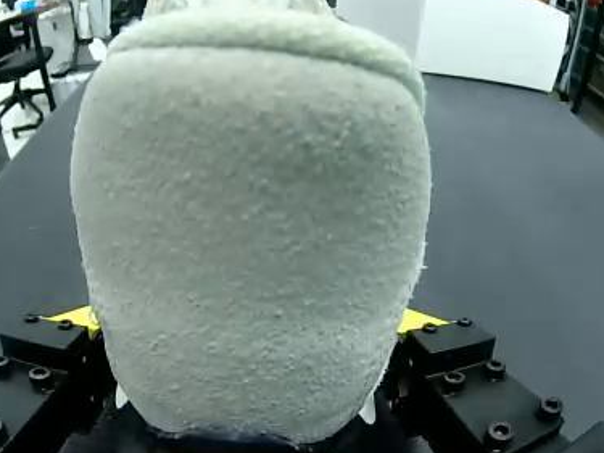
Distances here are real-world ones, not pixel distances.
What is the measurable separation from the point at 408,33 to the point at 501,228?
309 millimetres

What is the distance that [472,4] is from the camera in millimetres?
325

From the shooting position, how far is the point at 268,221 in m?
0.051

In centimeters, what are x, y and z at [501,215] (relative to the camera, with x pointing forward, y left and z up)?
(20.1, -13.5, 0.3)

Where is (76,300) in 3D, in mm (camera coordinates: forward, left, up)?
(127, 99, -37)

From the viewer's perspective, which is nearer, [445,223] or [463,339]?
[463,339]

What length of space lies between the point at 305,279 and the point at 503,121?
0.361 meters

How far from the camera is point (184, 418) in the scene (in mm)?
64

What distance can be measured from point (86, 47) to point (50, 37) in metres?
0.704

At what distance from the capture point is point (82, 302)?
0.417ft

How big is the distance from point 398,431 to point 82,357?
10.6 centimetres

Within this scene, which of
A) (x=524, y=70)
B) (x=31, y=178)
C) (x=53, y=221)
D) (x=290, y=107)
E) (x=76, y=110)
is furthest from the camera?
(x=524, y=70)

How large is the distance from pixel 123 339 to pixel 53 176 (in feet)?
0.624

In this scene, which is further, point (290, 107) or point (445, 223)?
point (445, 223)

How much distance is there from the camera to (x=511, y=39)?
0.366 m

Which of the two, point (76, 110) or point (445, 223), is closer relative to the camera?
point (445, 223)

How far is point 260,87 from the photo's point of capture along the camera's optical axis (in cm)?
4.4

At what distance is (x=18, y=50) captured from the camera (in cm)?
145.9

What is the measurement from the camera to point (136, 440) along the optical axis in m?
0.092

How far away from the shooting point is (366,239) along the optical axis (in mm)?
56

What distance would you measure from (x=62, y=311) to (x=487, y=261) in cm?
21.5

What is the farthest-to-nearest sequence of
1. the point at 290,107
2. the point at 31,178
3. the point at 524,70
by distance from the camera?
the point at 524,70 > the point at 31,178 > the point at 290,107

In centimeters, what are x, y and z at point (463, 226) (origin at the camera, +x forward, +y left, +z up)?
(19.1, -9.8, -0.3)
